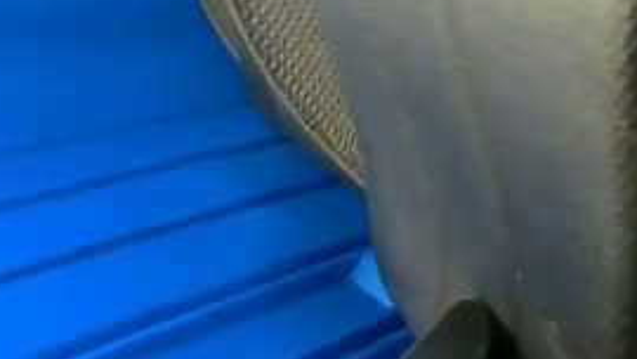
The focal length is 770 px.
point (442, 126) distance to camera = 4 inches.
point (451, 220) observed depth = 4 inches.
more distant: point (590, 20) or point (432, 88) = Point (432, 88).
